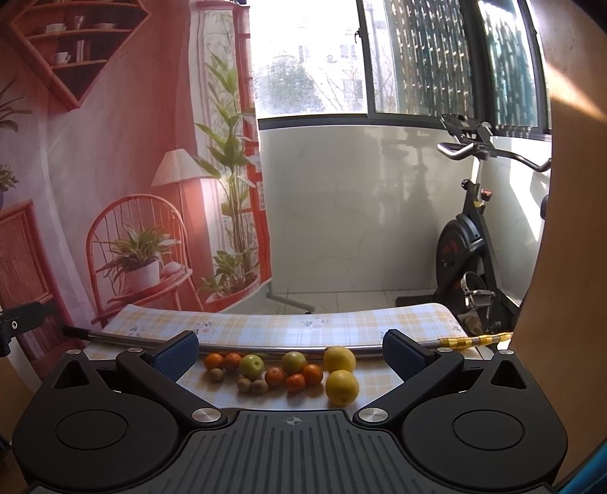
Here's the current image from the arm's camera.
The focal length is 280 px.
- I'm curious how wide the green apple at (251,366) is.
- 46 mm.
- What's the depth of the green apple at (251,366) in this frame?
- 492 mm.
